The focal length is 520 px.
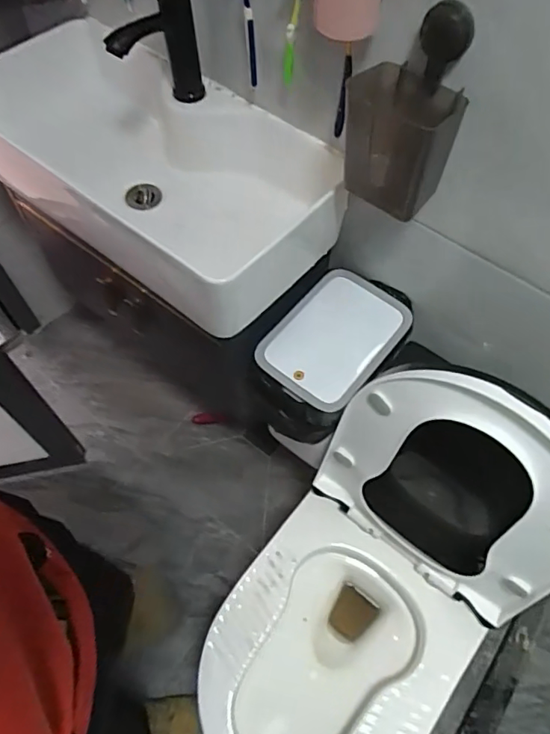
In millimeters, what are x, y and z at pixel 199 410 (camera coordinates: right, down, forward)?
(-209, 124, 1495)

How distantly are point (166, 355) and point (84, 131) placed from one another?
0.764 meters

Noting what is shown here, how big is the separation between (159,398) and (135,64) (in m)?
0.867

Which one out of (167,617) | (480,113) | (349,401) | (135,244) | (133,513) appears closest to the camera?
(480,113)

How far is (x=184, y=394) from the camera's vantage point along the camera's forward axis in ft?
4.996

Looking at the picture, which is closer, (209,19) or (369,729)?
(209,19)

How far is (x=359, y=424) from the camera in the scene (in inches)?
32.86

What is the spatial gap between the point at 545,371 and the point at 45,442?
1.045 meters

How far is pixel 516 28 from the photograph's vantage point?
534mm

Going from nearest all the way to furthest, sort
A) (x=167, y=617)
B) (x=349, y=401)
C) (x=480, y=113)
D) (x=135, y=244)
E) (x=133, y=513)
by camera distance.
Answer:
(x=480, y=113), (x=135, y=244), (x=349, y=401), (x=167, y=617), (x=133, y=513)

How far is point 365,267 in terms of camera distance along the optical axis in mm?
905

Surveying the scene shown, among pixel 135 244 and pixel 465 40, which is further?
pixel 135 244

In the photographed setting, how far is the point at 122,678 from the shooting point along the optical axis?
3.789ft

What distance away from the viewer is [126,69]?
2.966 feet

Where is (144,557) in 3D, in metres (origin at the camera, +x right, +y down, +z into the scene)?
(-0.307, 0.454, 1.270)

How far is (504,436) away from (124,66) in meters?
0.844

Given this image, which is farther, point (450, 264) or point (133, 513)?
point (133, 513)

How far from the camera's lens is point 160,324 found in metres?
1.031

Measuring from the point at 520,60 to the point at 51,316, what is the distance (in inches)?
53.34

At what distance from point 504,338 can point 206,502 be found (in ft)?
2.828

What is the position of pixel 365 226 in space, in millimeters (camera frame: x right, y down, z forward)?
(145, -224, 829)

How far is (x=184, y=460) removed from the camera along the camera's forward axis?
1429 mm

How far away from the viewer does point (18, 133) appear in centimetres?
85.5
